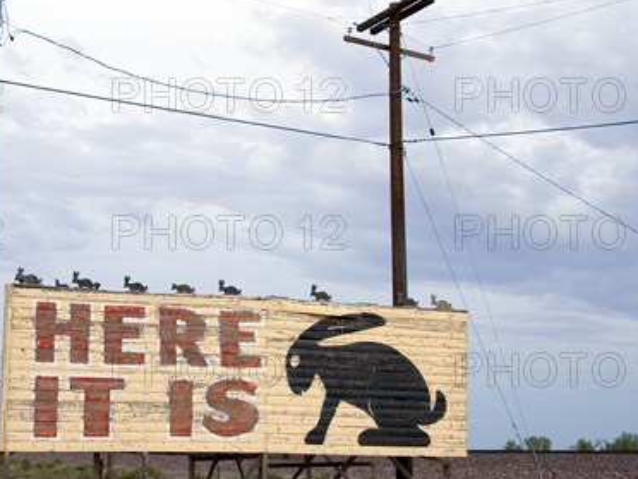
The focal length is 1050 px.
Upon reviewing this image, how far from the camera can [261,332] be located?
2275 cm

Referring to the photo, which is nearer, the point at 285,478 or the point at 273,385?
the point at 273,385

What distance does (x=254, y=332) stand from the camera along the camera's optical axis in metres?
22.7

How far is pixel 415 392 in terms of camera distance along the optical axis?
24.0 meters

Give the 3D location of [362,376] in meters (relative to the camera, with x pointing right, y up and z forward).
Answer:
(0.98, -3.09, 23.53)

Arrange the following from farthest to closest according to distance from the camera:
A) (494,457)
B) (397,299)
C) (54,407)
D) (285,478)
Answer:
(494,457)
(285,478)
(397,299)
(54,407)

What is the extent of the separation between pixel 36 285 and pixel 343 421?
24.1 feet

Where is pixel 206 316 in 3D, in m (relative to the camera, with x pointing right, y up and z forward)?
(-2.42, -1.66, 22.38)

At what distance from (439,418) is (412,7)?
9.61 metres

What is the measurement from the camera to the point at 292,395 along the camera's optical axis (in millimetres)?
22801

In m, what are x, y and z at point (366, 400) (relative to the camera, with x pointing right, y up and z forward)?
(1.06, -3.64, 23.51)

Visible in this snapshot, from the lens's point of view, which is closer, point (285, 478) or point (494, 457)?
point (285, 478)

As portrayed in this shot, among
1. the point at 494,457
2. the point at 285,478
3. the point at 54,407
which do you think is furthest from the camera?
the point at 494,457

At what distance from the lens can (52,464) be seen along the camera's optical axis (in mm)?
54063

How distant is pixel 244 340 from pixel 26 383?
4.72 metres

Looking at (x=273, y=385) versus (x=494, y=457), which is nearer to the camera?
(x=273, y=385)

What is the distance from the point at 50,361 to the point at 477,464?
42.2 m

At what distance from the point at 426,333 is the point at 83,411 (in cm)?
808

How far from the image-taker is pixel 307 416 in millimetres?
22905

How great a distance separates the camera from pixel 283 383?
22.8 meters

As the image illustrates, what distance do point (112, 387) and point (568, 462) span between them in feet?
124

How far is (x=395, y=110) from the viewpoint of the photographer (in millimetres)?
24987

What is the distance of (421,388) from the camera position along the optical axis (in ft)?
79.0
